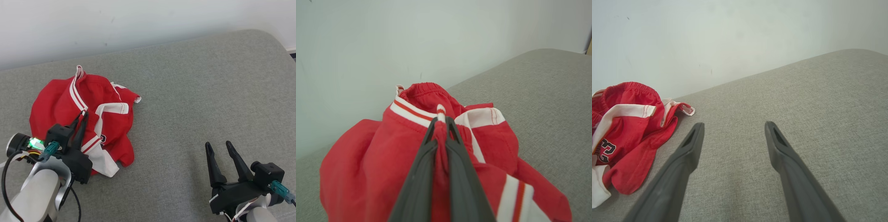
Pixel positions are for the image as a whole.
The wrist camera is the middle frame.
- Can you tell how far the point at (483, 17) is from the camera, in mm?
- about 486 mm
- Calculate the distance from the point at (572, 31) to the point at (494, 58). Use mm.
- about 581 mm
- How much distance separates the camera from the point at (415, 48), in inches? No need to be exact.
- about 16 in
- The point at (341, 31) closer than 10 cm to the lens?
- no
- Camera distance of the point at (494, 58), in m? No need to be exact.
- about 0.58 m
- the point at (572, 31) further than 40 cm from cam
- yes
